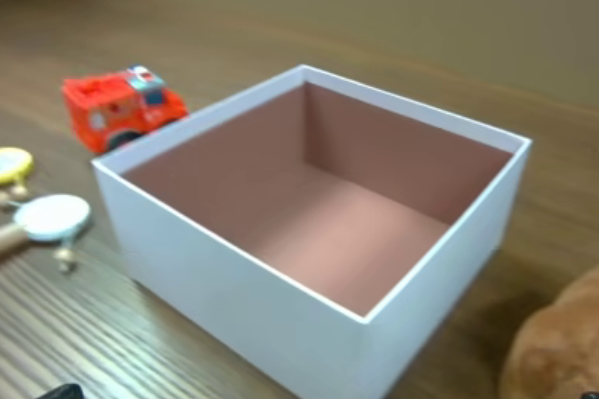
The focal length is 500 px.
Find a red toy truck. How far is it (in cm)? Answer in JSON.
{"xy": [122, 102], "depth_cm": 40.7}
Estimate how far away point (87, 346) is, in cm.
29.2
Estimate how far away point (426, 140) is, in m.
0.36
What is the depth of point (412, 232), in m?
0.38
